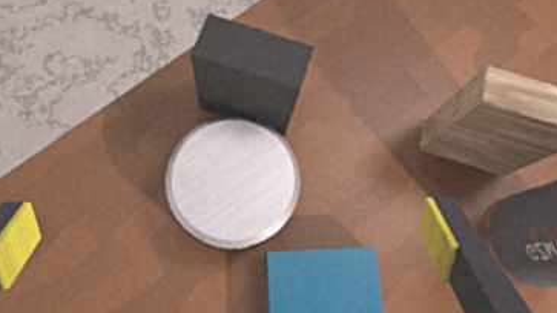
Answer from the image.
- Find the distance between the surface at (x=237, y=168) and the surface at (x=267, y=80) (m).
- 0.063 m
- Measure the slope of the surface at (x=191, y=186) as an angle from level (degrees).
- 0°
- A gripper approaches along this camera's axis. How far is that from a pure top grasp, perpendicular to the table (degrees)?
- 17°
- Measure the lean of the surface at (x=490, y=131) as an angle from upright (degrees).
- 0°
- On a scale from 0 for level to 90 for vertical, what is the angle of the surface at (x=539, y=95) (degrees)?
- 0°
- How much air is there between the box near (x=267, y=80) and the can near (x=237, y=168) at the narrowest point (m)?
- 0.006 m
